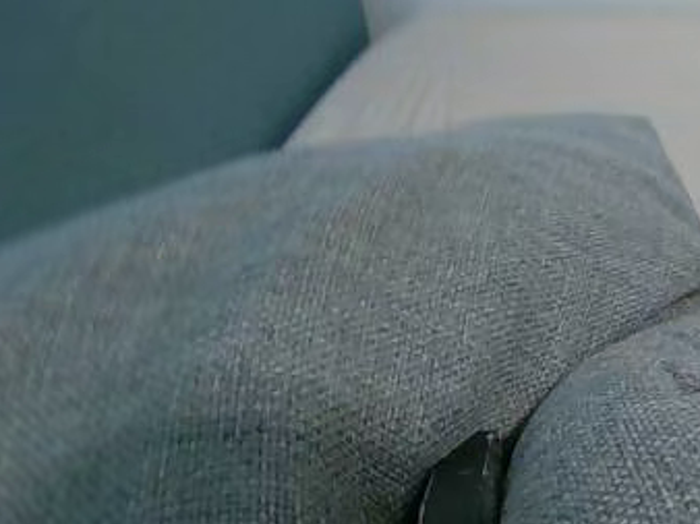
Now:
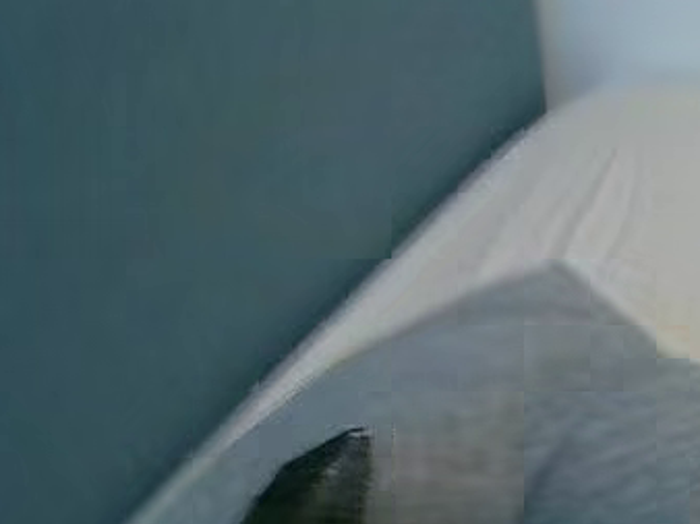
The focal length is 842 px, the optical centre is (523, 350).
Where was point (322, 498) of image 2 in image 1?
on the gripper
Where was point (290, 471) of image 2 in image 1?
on the gripper
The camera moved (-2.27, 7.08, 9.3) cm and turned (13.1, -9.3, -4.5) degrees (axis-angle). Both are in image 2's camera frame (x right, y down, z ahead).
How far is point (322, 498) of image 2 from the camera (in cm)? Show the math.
Match in image 1: it moves with the camera, so can't triangulate
Estimated depth: about 9.8 cm
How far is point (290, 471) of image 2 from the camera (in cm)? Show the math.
Match in image 1: it moves with the camera, so can't triangulate
Estimated depth: about 11.4 cm
